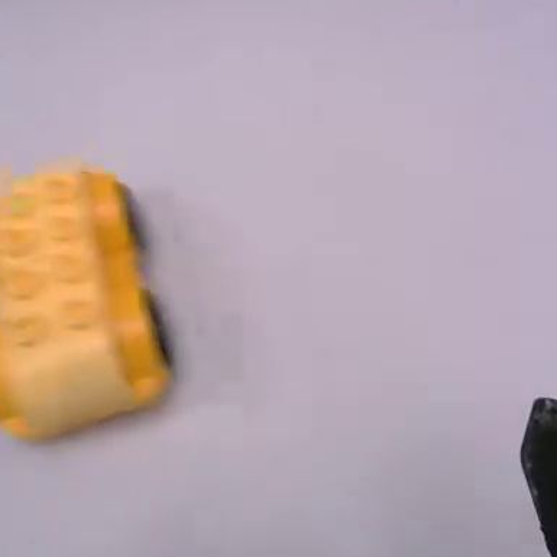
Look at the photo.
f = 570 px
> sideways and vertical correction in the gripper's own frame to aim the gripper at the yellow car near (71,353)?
left by 5.3 centimeters / down by 3.6 centimeters
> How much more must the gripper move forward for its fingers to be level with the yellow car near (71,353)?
about 6.6 centimeters
